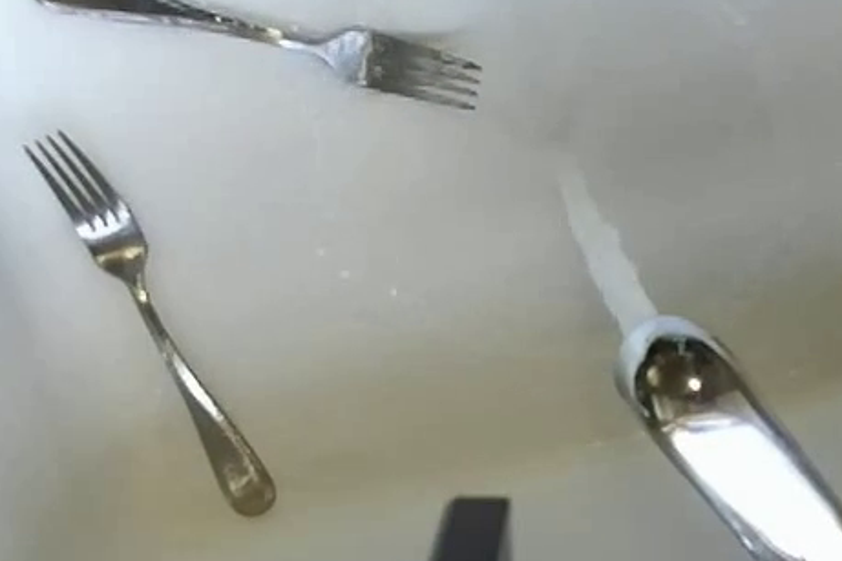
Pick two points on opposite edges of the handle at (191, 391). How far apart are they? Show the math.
True size ≈ 12.9 cm
Edge pixels: (134, 296), (263, 512)
Size in the image = √((263 - 134)² + (512 - 296)²) = 252 px
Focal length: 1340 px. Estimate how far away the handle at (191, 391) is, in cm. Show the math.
Depth = focal length × true size / size in the image = 1340 × 12.9 / 252 = 68.6 cm
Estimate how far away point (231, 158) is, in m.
0.659
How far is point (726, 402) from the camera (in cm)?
32.4
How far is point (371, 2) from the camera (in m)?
0.646
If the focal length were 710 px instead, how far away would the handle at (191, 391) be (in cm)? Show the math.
Depth = focal length × true size / size in the image = 710 × 12.9 / 252 = 36.3 cm
